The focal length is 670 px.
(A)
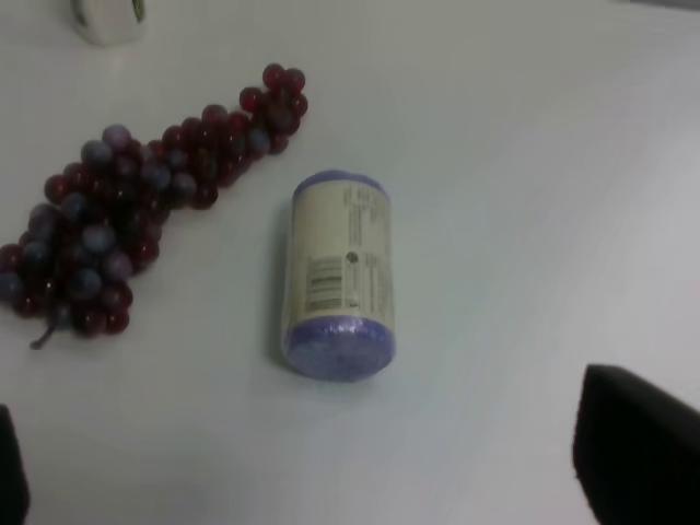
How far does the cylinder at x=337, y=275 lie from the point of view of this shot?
14.2 in

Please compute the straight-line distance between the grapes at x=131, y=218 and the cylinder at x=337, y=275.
5.2 in

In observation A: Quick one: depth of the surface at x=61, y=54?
21.2 in

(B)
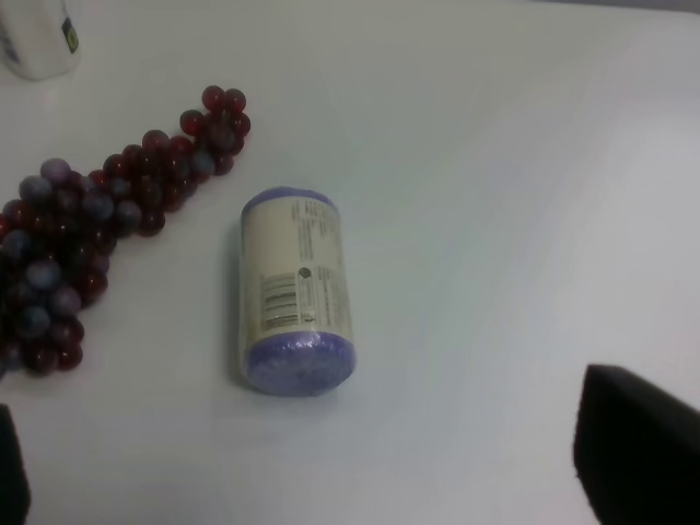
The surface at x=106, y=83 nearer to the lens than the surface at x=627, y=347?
no

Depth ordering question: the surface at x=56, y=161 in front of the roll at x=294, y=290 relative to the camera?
no

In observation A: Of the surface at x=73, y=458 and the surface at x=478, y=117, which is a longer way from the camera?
the surface at x=478, y=117

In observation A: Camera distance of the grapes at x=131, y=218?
15.7 in

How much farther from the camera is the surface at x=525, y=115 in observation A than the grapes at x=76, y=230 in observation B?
4.7 in

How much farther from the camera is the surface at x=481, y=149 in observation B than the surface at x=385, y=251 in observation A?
4.7 in

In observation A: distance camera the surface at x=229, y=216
17.9 in

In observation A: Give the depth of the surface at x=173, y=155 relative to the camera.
17.1 in

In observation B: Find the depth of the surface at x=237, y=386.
15.3 in

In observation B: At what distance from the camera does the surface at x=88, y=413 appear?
14.8 in

